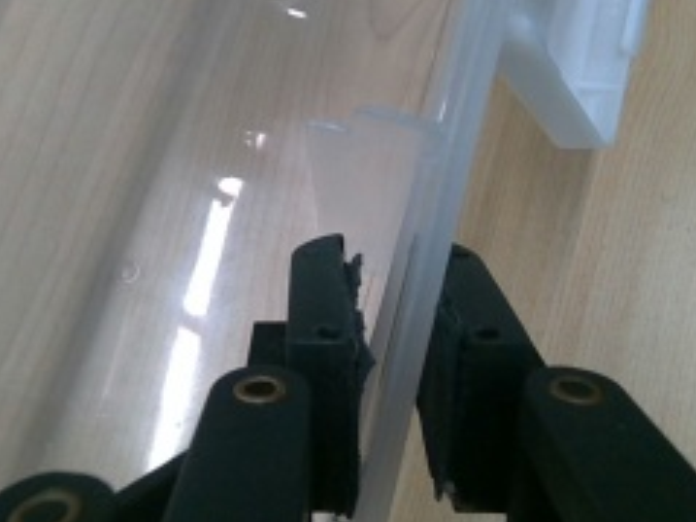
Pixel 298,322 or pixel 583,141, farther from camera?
pixel 583,141

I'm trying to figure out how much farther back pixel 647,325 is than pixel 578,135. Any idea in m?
0.049

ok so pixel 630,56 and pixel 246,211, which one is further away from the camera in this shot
pixel 246,211

